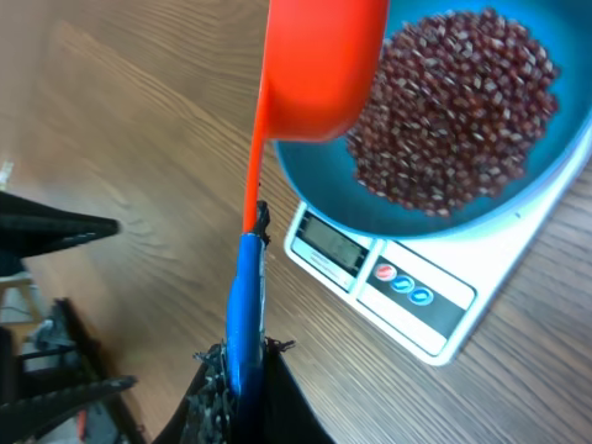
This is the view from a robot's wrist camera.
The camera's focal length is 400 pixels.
I'm trying to tell which is farther from the camera, the point at (563, 350) or the point at (159, 248). Answer in a sentence. -> That's the point at (159, 248).
Can you tell me which is farther away, the point at (213, 36) or the point at (104, 61)? Tell me briefly. -> the point at (104, 61)
what is distance of the point at (495, 336) to the camera
Answer in a sentence. -> Its depth is about 26.8 cm.
closer one? the point at (131, 165) / the point at (460, 149)
Answer in a sentence. -> The point at (460, 149) is closer to the camera.
Quick check: how far is the point at (495, 336) from the point at (104, 61)? Answer in a sentence. -> My estimate is 63.6 cm.
The point at (159, 248) to the point at (131, 165), how far? Answer in a sentence. -> The distance is about 13.5 cm.
Could you work out the distance between the point at (460, 149) and the point at (563, 350)? Tell me briefly. -> Just about 13.2 cm.
